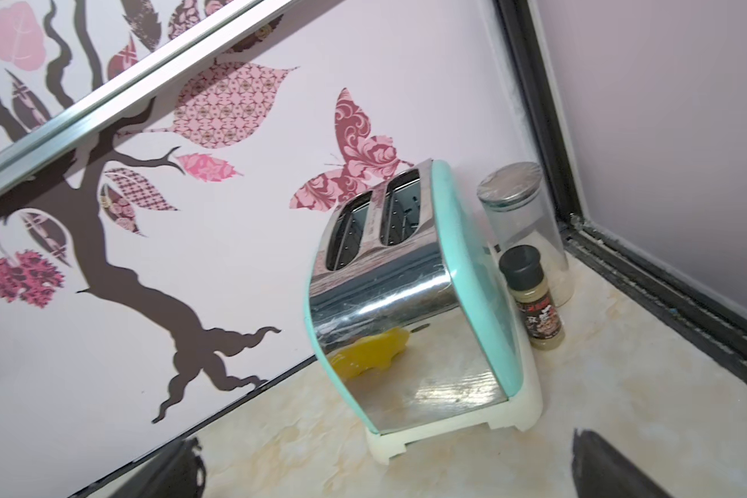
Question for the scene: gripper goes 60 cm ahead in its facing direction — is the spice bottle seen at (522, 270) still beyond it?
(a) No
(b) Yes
(a) No
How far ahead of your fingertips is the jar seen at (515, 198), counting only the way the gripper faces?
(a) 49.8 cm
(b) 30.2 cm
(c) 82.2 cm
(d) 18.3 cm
(b) 30.2 cm
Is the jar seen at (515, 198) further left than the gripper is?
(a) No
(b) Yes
(a) No
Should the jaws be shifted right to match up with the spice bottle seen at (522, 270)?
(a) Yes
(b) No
(a) Yes
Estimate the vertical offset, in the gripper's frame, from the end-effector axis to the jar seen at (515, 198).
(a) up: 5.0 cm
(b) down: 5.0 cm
(b) down: 5.0 cm
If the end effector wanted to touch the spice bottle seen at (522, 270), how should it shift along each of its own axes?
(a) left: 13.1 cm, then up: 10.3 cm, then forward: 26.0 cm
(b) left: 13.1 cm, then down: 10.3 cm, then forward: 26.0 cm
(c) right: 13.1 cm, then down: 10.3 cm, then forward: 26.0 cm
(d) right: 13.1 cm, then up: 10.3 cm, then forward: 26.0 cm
(c) right: 13.1 cm, then down: 10.3 cm, then forward: 26.0 cm
